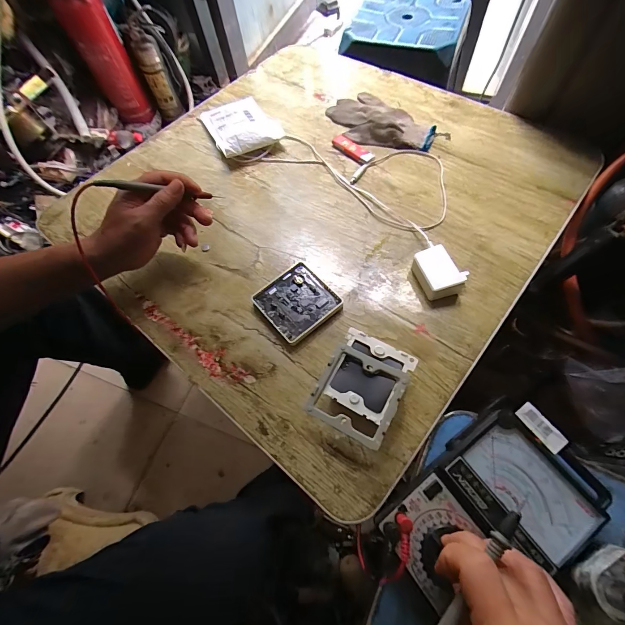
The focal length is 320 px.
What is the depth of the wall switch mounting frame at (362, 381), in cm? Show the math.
Endpoints: (386, 343), (342, 433)
Real size ≈ 10.9 cm
Size in pixels = √((386 − 342)² + (433 − 343)²) = 100 px
Distance = focal length × real size / size in pixels = 320 × 10.9 / 100 = 34.9 cm
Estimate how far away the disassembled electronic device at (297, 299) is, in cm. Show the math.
Endpoints: (270, 325), (324, 282)
Real size ≈ 8.8 cm
Size in pixels = √((324 − 270)² + (325 − 282)²) = 69 px
Distance = focal length × real size / size in pixels = 320 × 8.8 / 69 = 40.8 cm
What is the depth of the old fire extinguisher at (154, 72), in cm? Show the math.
Endpoints: (132, 23), (176, 119)
Real size ≈ 39.4 cm
Size in pixels = √((176 − 132)² + (119 − 23)²) = 106 px
Distance = focal length × real size / size in pixels = 320 × 39.4 / 106 = 118.9 cm
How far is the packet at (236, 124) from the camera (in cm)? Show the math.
Endpoints: (216, 146), (279, 124)
Real size ≈ 12.1 cm
Size in pixels = √((279 − 216)² + (146 − 124)²) = 67 px
Distance = focal length × real size / size in pixels = 320 × 12.1 / 67 = 57.8 cm
